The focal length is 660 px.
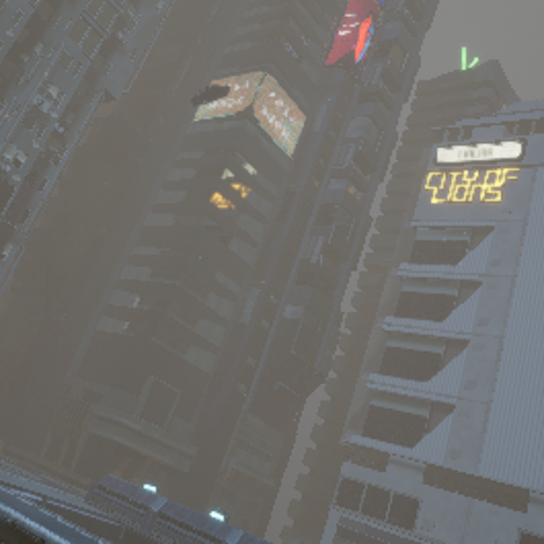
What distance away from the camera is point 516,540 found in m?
52.2

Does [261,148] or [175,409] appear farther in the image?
[261,148]

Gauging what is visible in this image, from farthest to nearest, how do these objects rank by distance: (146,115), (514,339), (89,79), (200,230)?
1. (146,115)
2. (200,230)
3. (514,339)
4. (89,79)

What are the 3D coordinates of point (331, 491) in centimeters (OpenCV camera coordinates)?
(650, 2456, 7850)

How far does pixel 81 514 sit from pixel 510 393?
120ft

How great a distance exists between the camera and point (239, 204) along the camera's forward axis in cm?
6770

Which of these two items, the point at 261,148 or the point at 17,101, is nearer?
the point at 17,101

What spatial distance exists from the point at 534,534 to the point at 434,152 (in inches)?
1557

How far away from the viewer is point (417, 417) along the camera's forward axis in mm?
61602

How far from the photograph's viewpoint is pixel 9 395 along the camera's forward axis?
61815 mm

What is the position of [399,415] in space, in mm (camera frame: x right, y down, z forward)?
(11448, 12789, 62695)

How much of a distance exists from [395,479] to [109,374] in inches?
1055

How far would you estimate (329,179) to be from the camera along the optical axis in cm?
7416

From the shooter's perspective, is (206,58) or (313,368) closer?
(313,368)

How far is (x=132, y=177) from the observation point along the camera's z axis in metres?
69.4

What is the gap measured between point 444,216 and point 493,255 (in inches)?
292

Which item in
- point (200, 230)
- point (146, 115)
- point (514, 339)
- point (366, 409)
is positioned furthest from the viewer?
point (146, 115)

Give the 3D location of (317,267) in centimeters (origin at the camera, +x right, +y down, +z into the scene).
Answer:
(449, -77, 6896)

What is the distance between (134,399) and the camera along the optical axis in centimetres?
5859

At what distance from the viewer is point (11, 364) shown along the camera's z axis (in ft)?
211

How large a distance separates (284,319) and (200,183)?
16.4 meters

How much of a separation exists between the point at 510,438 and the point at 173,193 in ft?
128

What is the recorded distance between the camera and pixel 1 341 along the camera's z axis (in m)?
67.7
